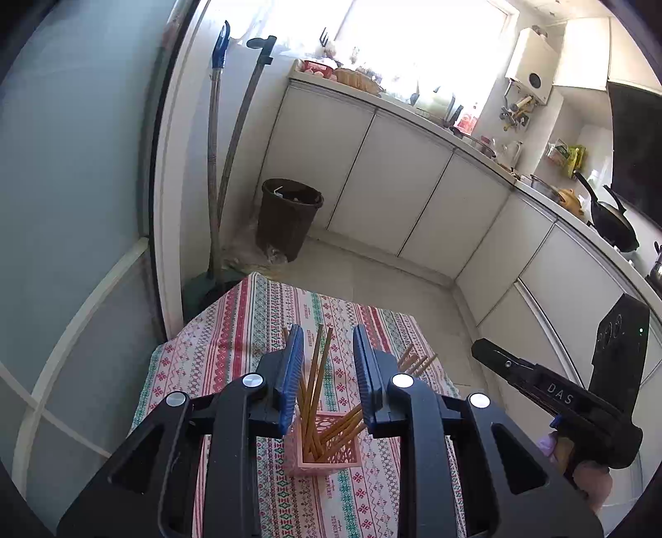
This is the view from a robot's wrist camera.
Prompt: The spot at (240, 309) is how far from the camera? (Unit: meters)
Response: 0.488 meters.

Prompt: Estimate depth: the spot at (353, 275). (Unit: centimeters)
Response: 120.5 centimeters.

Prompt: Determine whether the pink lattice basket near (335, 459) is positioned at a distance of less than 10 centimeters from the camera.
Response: No.

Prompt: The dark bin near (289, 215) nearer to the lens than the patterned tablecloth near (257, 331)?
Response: No.

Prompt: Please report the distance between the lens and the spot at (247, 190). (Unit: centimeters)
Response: 102.2 centimeters.

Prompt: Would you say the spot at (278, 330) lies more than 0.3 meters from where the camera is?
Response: Yes.

